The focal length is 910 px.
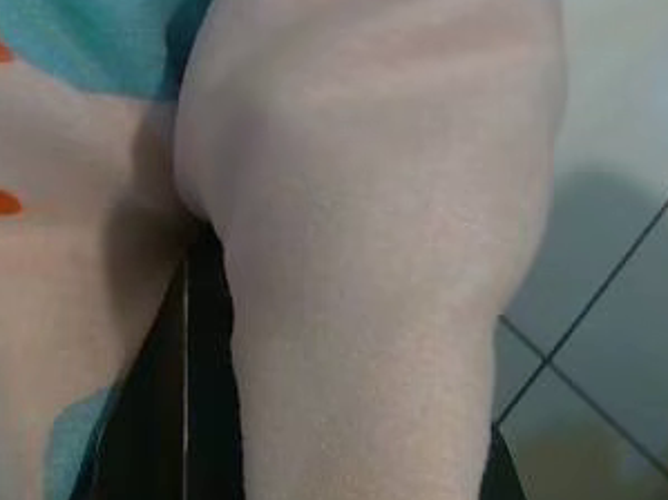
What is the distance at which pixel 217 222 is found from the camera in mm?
84

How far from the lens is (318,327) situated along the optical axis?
6.8cm

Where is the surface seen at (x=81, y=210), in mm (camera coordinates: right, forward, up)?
(-26, 91, 4)

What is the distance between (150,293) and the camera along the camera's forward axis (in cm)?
9.5

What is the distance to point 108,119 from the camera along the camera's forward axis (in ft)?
0.30

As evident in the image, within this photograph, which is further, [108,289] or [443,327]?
[108,289]

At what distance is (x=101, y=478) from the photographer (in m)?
0.07

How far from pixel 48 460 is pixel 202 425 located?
0.058ft

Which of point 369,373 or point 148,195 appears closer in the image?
point 369,373

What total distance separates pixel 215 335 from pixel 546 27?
43mm

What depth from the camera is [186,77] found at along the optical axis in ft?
0.30

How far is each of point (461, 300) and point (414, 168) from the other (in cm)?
1.2

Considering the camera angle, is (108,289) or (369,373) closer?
(369,373)

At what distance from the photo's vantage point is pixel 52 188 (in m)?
0.09

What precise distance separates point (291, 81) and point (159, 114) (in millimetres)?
23

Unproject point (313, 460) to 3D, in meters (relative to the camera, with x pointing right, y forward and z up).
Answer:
(-0.002, 0.067, -0.015)

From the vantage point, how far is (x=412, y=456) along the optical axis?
0.210 ft

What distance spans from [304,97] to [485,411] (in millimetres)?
31

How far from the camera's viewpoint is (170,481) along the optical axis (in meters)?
0.07

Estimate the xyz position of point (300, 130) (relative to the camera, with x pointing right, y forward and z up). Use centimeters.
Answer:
(-0.3, 7.8, 1.0)

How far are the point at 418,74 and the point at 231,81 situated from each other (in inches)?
0.70
